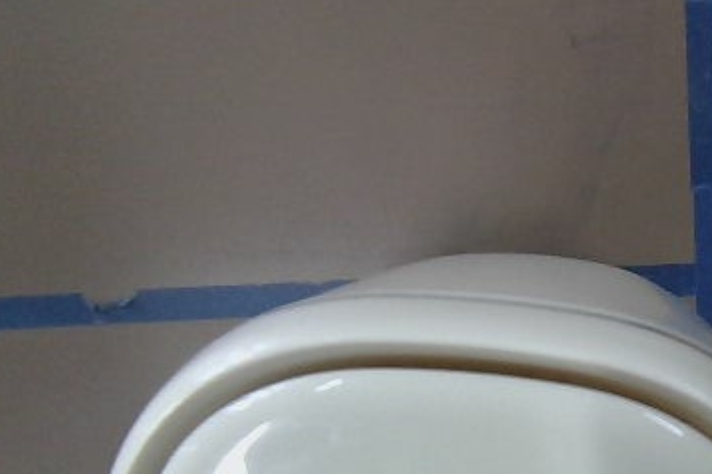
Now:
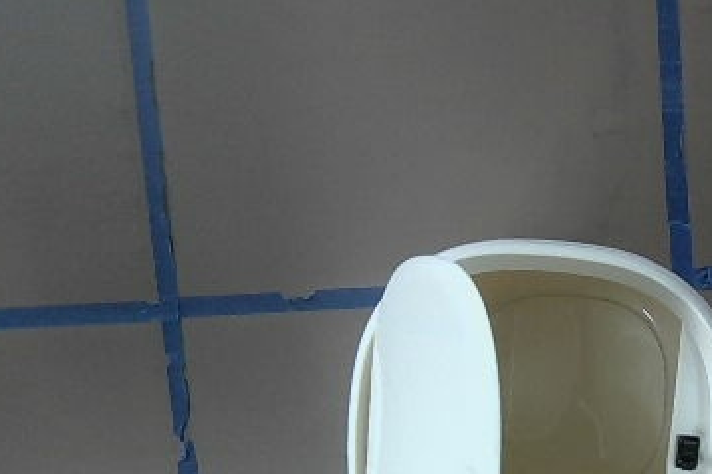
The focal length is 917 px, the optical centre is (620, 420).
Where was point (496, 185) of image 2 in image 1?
[415, 125]
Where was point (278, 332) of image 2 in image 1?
[84, 355]
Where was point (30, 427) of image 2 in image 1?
out of view
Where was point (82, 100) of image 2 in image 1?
out of view
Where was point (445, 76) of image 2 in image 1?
out of view
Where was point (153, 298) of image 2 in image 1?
out of view
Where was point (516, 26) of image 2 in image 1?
out of view
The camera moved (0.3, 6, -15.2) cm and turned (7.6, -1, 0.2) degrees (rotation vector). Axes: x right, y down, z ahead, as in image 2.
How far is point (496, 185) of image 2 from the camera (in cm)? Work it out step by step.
Match in image 1: (415, 125)
Lens distortion: small
Without the rotation = (415, 125) rotated by (-7.6, 1, -0.2) degrees = (437, 256)
Parallax in y = 256 − 185 = 71 px
Pixels from centre = 256 − 420 = -164 px
Depth = (focal length × move down − pixels from centre × move ahead) / parallax = (917 × 6 − (-164) × (-15.2)) / 71 = (5502 − 2492.8) / 71 = 3009.2 / 71 = 42.4 cm
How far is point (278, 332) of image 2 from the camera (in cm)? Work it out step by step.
Match in image 1: (84, 355)
Lens distortion: small
Without the rotation = (84, 355) rotated by (-7.6, 1, -0.2) degrees = (105, 479)
Parallax in x = 105 − 278 = -173 px
Pixels from centre = 105 − 620 = -515 px
Depth = (focal length × move right − pixels from centre × move ahead) / parallax = (917 × 0.3 − (-515) × (-15.2)) / (-173) = (275.1 − 7828) / (-173) = -7552.9 / (-173) = 43.7 cm
